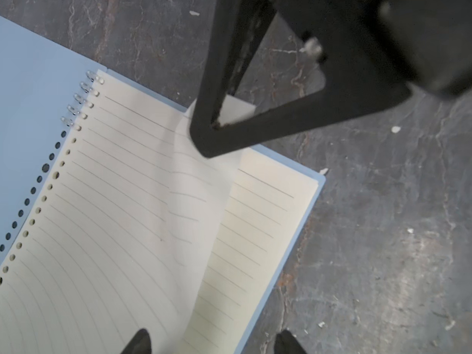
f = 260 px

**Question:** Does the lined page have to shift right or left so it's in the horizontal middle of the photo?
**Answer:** right

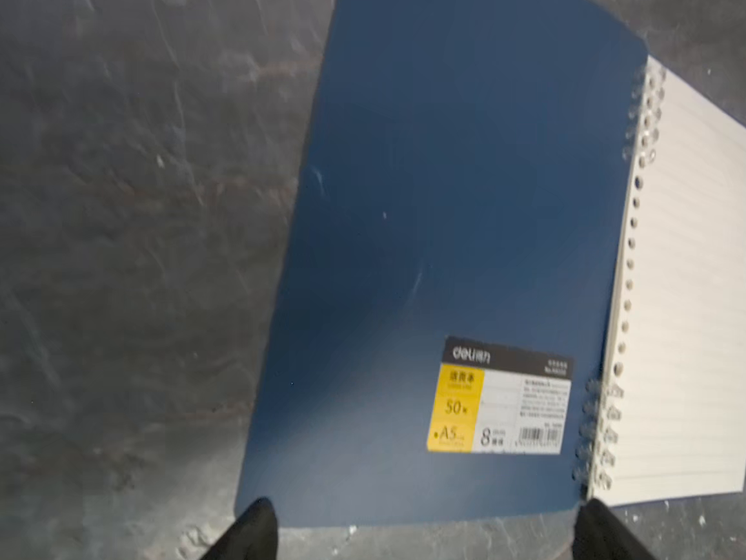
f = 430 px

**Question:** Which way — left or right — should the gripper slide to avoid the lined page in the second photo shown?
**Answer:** left

